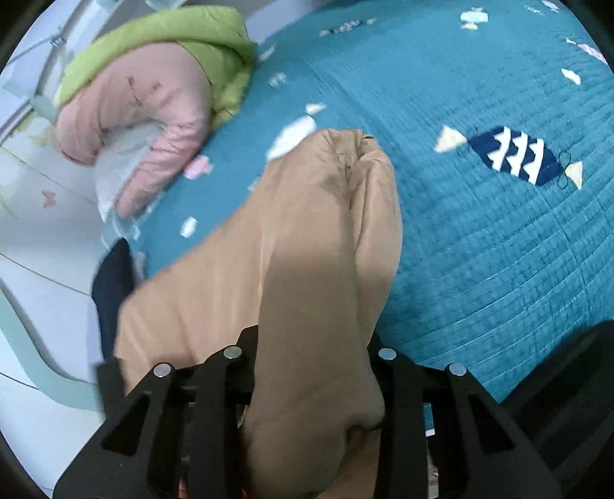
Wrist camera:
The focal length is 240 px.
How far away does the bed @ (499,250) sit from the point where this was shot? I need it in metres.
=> 0.142 m
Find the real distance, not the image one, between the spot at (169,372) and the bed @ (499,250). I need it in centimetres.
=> 21.9 cm
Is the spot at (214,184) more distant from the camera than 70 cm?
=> no
